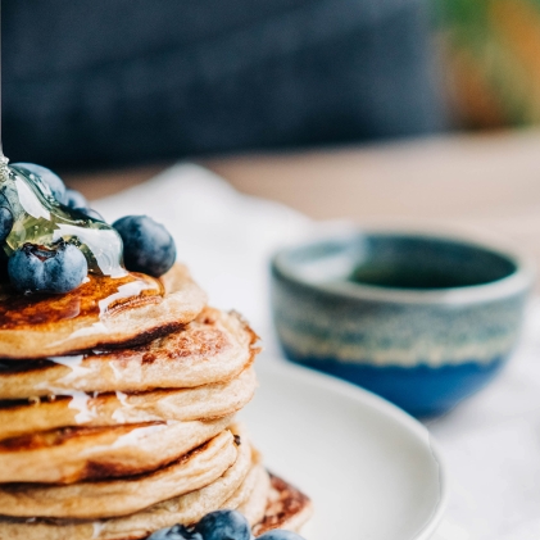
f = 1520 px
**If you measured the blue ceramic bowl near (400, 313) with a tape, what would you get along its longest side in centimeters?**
around 6.9 cm

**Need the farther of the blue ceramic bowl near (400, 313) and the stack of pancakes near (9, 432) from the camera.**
the blue ceramic bowl

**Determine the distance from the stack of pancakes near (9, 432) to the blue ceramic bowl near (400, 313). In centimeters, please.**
around 14.8 cm

